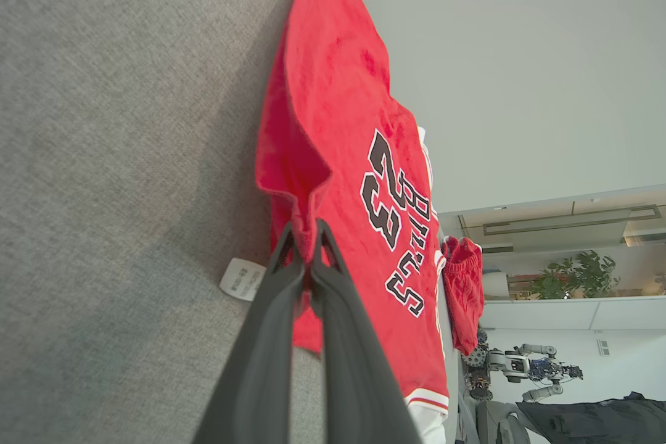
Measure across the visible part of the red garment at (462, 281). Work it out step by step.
Actual span ~ 19.0 cm
Endpoints: (460, 240), (467, 354)
Span in pixels = sqrt((467 - 460)**2 + (354 - 240)**2) = 114 px
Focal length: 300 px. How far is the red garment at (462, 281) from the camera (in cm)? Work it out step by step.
Depth = focal length * actual span / span in pixels = 300 * 19.0 / 114 = 50.0 cm
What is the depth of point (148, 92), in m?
0.109
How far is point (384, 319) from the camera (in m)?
0.245
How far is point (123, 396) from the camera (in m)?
0.108
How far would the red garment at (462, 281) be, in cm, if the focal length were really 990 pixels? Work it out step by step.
Depth = focal length * actual span / span in pixels = 990 * 19.0 / 114 = 165.0 cm
